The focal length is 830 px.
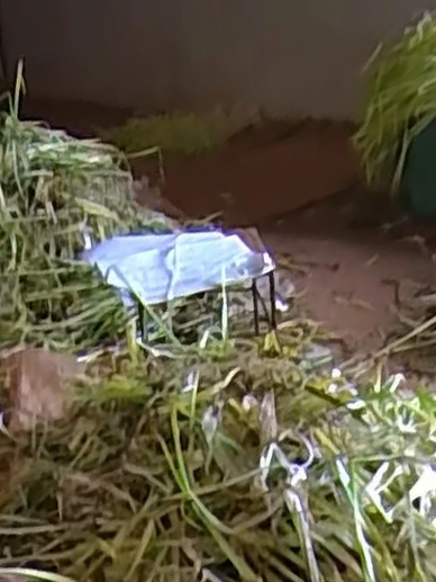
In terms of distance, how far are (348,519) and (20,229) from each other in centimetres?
106.3

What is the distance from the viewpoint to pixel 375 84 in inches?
94.33

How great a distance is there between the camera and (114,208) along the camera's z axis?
1.960m

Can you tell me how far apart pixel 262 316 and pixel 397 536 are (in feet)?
2.830

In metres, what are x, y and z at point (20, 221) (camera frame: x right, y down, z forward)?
(-0.401, -0.142, 1.691)

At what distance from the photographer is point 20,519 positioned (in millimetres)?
1086

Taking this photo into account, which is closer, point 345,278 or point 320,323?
point 320,323

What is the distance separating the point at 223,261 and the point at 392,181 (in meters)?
1.102

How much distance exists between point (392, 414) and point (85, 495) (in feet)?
1.270

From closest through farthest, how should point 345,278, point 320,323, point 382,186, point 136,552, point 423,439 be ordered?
point 136,552, point 423,439, point 320,323, point 345,278, point 382,186

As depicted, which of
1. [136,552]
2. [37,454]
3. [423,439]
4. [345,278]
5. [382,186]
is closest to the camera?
[136,552]

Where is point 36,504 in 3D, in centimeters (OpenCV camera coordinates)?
(-24.6, 28.9, 109.4)

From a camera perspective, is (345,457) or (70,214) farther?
(70,214)

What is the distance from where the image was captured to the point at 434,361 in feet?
4.844

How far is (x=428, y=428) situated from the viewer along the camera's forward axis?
1000 millimetres

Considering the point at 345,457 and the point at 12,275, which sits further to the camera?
the point at 12,275

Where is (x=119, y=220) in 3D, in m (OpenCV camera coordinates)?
(-0.223, -0.159, 1.896)

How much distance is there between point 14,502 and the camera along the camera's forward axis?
1.122 metres

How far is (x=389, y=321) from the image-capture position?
1708 millimetres

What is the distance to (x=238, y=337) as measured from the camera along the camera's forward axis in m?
1.619

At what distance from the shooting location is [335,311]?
176.7 centimetres

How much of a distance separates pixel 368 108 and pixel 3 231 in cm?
109.9

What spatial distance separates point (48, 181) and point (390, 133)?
0.959 meters
